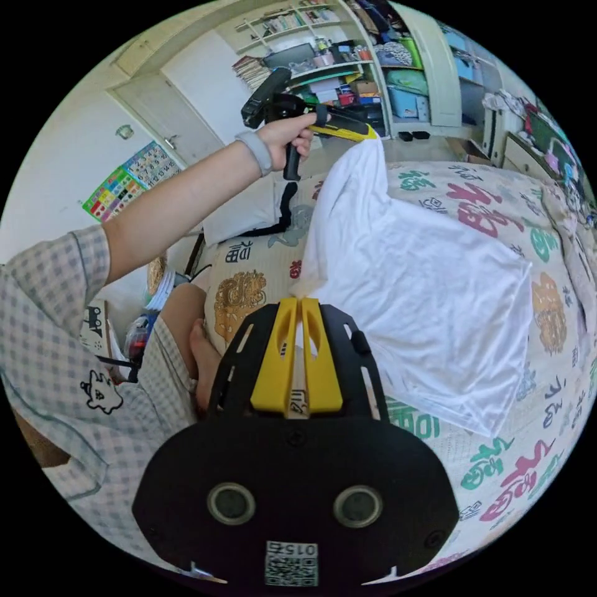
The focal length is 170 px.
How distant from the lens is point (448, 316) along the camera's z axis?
0.20 m

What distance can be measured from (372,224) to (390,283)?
0.13 meters

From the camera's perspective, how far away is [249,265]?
1.371 feet

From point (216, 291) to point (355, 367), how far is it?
417 millimetres

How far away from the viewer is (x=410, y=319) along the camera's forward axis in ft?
0.75

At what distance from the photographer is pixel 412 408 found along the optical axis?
7.22 inches

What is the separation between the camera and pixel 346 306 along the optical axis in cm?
27.4

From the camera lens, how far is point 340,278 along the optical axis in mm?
286

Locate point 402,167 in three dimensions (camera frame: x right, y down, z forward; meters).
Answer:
(0.293, -0.375, 0.352)

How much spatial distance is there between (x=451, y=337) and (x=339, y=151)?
5.680 ft

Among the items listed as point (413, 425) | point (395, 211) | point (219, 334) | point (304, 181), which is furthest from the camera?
point (304, 181)

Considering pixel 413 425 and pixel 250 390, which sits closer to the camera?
pixel 250 390

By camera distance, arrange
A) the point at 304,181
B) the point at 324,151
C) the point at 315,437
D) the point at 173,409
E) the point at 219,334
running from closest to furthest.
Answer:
the point at 315,437 → the point at 173,409 → the point at 219,334 → the point at 304,181 → the point at 324,151

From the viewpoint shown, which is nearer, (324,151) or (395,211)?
(395,211)

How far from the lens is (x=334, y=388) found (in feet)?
0.21

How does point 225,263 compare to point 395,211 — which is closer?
point 395,211

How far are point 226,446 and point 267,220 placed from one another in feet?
1.40

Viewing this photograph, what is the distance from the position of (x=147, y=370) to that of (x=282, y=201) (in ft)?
1.73

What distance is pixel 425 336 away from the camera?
0.692ft

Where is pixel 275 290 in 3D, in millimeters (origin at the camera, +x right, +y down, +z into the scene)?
(-47, -23, 357)

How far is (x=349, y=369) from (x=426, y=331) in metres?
0.22

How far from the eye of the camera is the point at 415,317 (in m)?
0.23

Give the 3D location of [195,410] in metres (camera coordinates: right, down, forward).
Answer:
(-0.214, 0.229, 0.287)
